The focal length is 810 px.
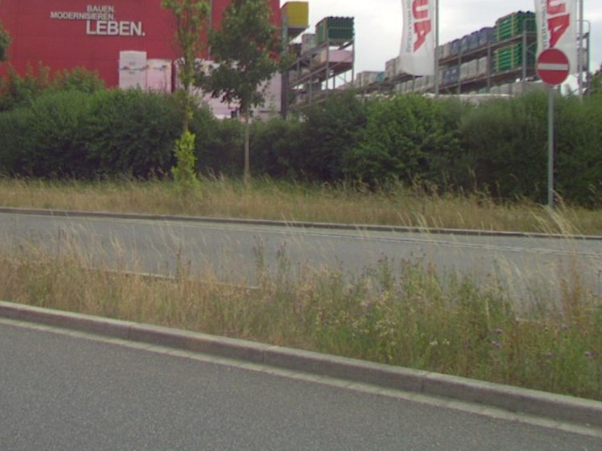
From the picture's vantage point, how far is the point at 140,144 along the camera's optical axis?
23166 millimetres

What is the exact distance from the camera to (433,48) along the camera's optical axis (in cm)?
2458

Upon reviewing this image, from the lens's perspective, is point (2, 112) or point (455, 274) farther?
point (2, 112)

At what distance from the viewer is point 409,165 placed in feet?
66.7

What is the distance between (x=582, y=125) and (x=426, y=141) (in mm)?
3335

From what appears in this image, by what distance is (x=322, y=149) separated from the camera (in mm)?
23183

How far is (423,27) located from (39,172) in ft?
41.5

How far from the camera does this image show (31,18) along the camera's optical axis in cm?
3987

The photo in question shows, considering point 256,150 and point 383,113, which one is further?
point 256,150

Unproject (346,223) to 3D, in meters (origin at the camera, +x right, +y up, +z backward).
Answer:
(0.69, 0.05, -13.50)

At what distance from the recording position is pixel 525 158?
19720 millimetres

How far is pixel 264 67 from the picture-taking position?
72.2 feet

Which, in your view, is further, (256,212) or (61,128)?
(61,128)

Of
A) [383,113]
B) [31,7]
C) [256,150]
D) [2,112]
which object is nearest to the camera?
[383,113]

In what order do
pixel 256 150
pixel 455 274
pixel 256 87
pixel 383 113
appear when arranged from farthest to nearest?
pixel 256 150, pixel 256 87, pixel 383 113, pixel 455 274

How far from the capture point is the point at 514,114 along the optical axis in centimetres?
1989

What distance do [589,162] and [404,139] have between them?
12.9 ft

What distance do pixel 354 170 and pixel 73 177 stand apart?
918 cm

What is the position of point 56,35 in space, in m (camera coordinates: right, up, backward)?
(-12.66, 9.61, -40.19)

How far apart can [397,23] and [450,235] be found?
554 inches

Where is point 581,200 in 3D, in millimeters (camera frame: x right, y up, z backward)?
(6010, 623, -19446)

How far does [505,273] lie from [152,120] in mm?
15904

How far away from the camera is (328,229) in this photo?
43.4 ft
